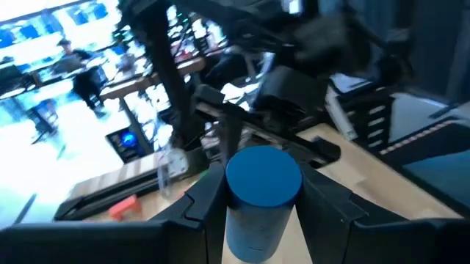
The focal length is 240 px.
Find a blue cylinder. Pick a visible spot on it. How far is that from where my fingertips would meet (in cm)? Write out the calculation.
Where the fingertips would meet: pixel (259, 175), depth ≈ 11.0 cm
Blue cylinder: pixel (263, 171), depth ≈ 9.2 cm
Ahead = object depth - fingertip depth = 9.2 - 11.0 = -1.8 cm
Right of the fingertips ≈ 0.0 cm
Down from the fingertips ≈ -0.5 cm
Total distance = √(ahead² + right² + down²) = √((-1.8)² + 0.0² + (-0.5)²) = 1.9 cm
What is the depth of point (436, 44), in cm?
171.3
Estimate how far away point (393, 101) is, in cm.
68.7
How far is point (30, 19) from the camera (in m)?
2.987
